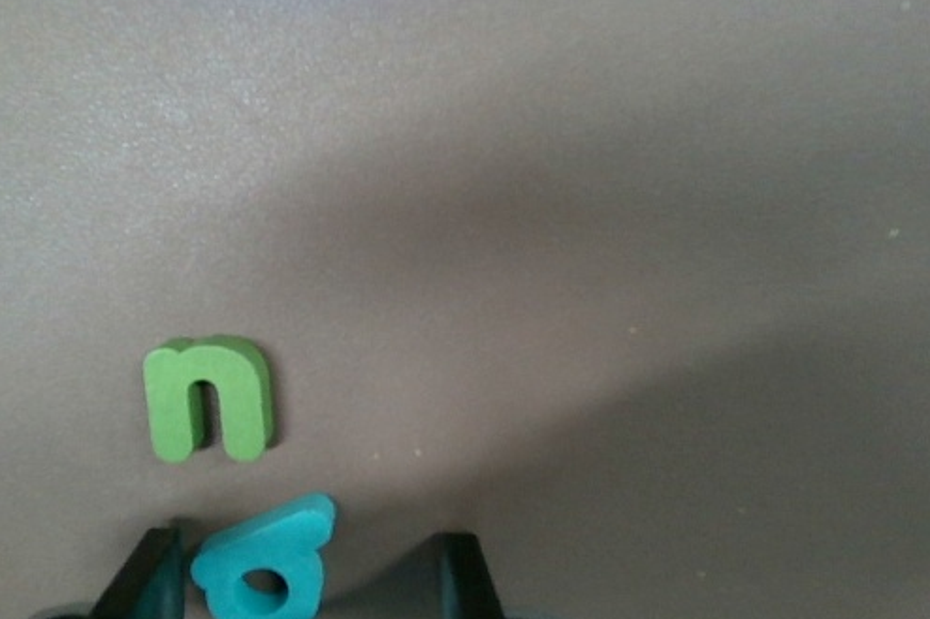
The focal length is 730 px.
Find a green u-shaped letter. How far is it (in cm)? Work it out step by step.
Location: (223, 362)
Endpoints: (148, 405), (270, 395)
Span in the image = √((270 - 148)² + (405 - 395)²) = 122 px
Physical span ≈ 2.5 cm
Distance from the camera = focal length · physical span / span in the image = 730 · 2.5 / 122 = 15.0 cm
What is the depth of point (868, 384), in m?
0.142
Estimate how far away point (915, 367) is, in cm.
14.1
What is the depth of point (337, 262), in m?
0.146
